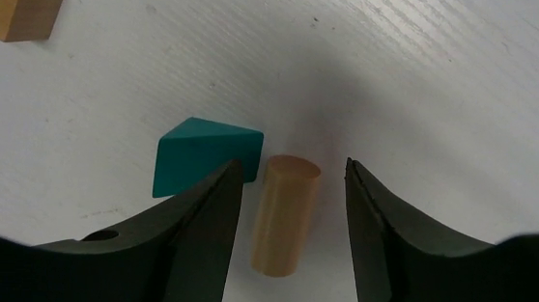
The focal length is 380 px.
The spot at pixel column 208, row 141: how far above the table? 1.9 cm.
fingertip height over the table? 2.6 cm.
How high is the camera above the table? 16.5 cm.
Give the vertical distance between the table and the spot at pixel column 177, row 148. 2.9 cm.
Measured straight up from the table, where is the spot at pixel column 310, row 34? 0.0 cm.
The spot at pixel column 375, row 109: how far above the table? 0.0 cm.
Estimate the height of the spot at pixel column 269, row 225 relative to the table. 2.1 cm.
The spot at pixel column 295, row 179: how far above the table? 2.2 cm.
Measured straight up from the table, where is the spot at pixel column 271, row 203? 2.1 cm.
